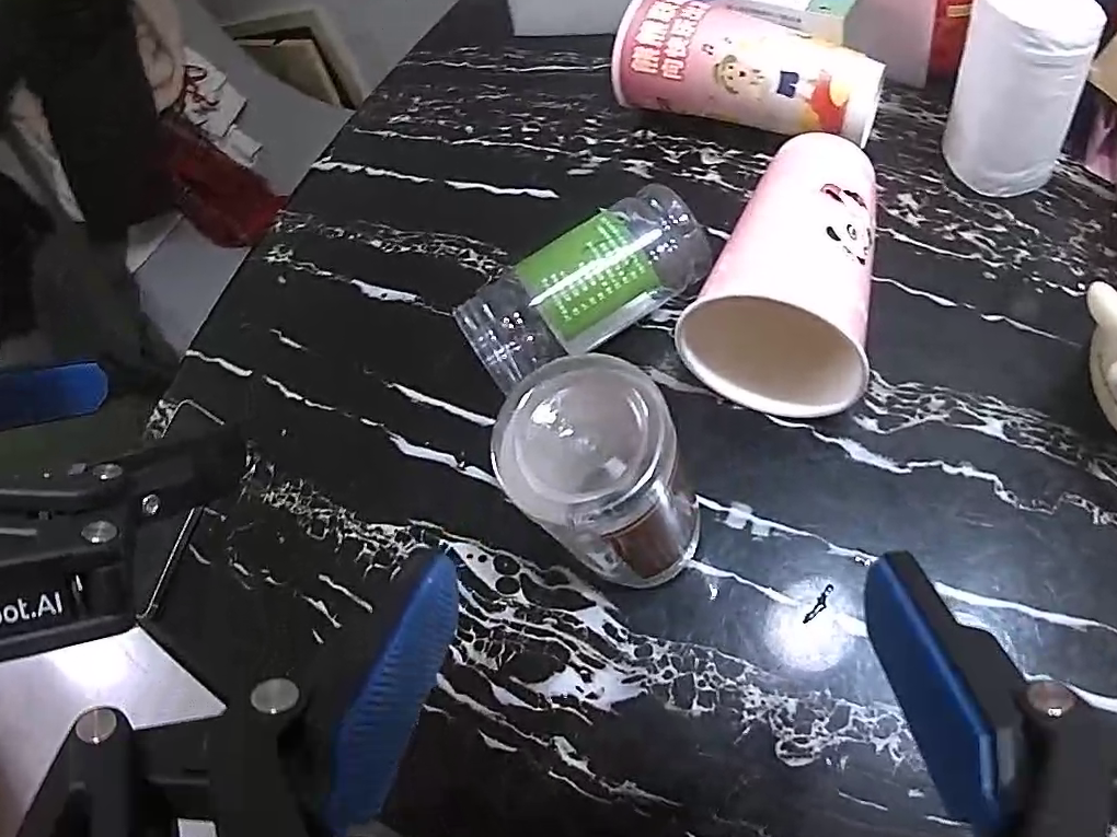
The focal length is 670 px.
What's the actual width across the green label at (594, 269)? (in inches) ~2.3 inches
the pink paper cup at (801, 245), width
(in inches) ~2.8 inches
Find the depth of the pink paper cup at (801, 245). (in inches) ~11.2 inches
